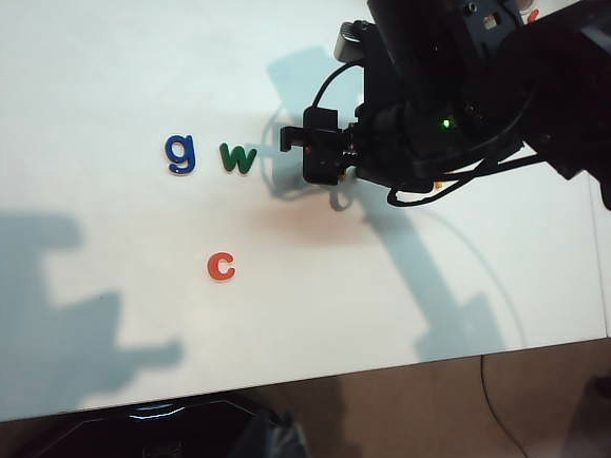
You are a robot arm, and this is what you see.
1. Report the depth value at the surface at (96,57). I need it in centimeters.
39.9 cm
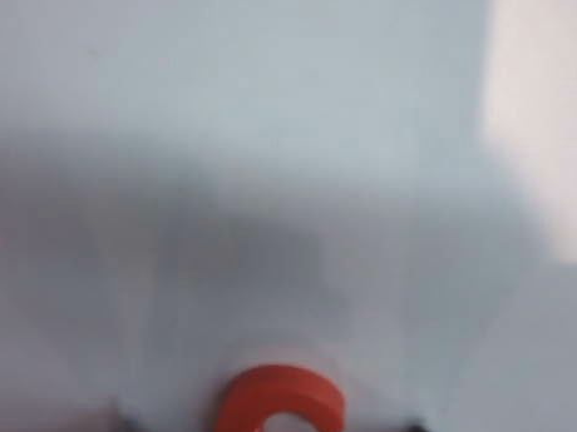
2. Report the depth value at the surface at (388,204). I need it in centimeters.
8.1 cm
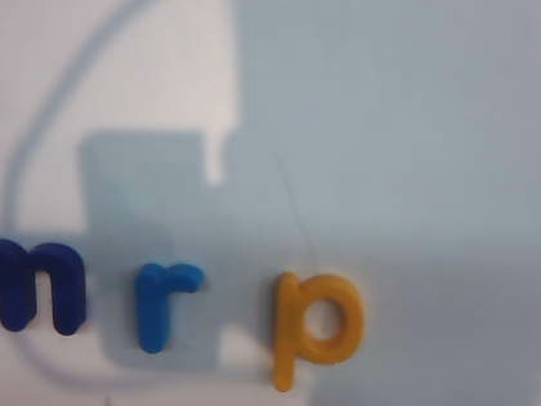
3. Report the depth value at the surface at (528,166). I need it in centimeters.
13.7 cm
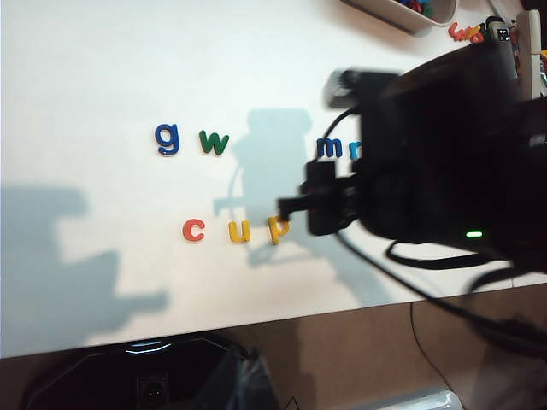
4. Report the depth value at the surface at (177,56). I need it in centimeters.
42.4 cm
